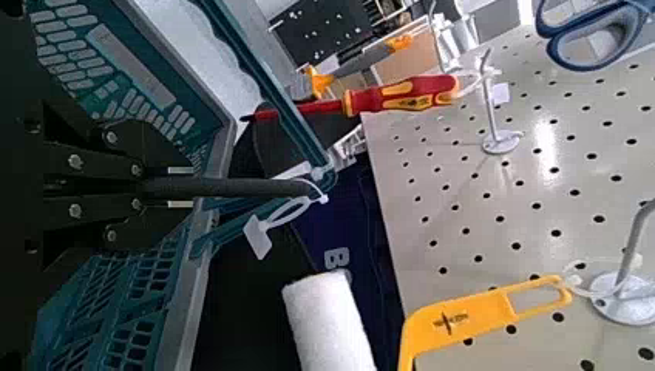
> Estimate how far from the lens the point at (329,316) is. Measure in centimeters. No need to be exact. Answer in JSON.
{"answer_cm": 20}
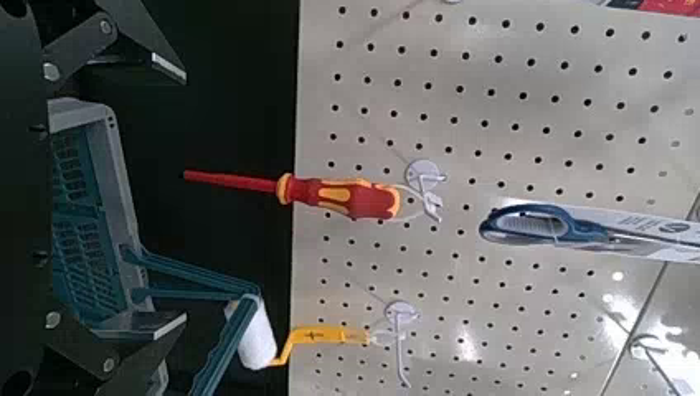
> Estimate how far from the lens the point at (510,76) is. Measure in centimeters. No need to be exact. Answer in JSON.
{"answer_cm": 32}
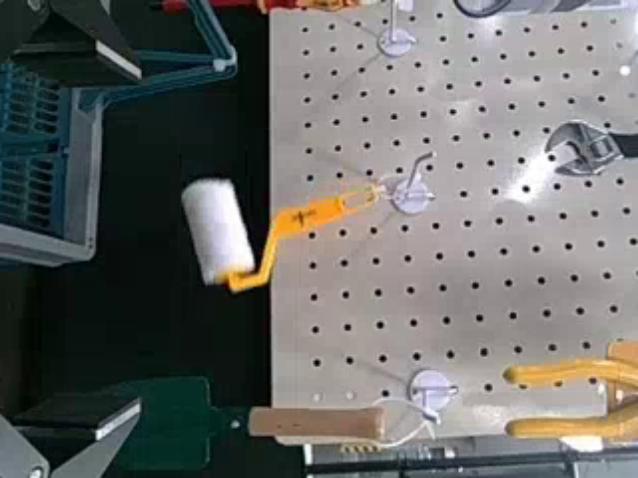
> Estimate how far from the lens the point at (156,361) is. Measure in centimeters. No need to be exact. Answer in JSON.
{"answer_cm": 41}
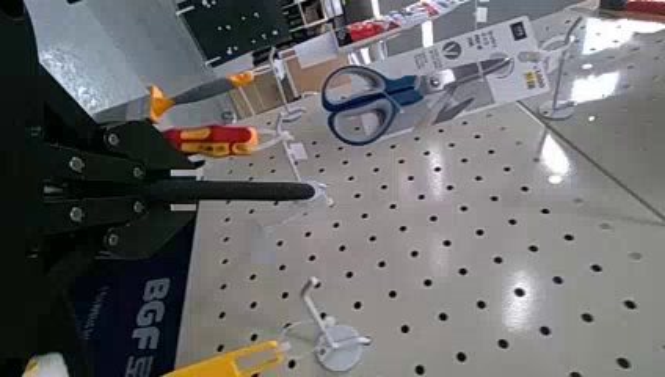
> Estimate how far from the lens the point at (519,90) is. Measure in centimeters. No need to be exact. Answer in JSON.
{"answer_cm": 30}
